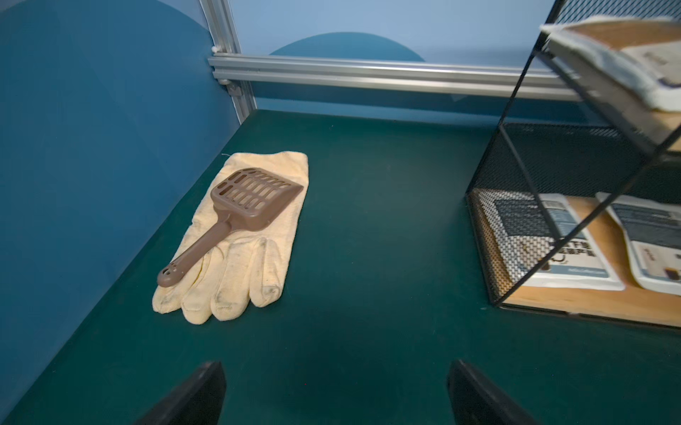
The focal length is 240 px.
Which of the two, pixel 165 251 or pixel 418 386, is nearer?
pixel 418 386

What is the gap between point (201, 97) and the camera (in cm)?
40.9

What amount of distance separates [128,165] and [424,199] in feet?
1.256

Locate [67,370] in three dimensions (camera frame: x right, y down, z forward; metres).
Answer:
(-0.243, 0.123, 0.213)

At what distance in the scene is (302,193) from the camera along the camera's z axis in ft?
1.068

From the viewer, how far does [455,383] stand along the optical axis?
0.272 feet

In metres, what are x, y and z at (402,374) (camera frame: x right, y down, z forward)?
(0.055, 0.116, 0.198)

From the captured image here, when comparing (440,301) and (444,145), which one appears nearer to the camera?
(440,301)

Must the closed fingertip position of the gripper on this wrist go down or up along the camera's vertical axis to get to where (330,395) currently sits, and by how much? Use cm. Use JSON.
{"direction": "down", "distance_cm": 7.7}

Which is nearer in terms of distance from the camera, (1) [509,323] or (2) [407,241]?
(1) [509,323]

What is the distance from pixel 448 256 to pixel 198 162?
1.341 feet

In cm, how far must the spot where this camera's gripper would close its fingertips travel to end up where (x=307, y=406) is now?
12.5

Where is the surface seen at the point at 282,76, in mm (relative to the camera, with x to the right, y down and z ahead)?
(-92, -237, 404)

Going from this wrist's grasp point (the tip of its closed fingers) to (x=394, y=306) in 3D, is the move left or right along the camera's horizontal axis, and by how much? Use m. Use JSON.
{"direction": "right", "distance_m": 0.057}

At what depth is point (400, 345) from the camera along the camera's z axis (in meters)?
0.212

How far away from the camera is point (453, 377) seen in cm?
8.5

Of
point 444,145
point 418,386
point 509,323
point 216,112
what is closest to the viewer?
point 418,386

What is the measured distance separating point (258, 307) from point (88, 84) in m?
0.295

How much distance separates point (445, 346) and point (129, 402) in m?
0.271

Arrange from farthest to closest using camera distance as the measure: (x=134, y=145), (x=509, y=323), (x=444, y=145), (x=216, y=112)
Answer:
(x=216, y=112) → (x=444, y=145) → (x=134, y=145) → (x=509, y=323)

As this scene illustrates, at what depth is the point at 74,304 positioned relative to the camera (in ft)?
0.820

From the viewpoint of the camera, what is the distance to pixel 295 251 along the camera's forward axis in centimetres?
27.4

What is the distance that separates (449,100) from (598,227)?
0.274m

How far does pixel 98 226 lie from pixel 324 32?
41.3 centimetres

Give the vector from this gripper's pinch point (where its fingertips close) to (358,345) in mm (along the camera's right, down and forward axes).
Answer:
(19, 50, 117)

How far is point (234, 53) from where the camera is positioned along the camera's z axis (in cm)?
41.6

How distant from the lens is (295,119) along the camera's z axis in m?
0.453
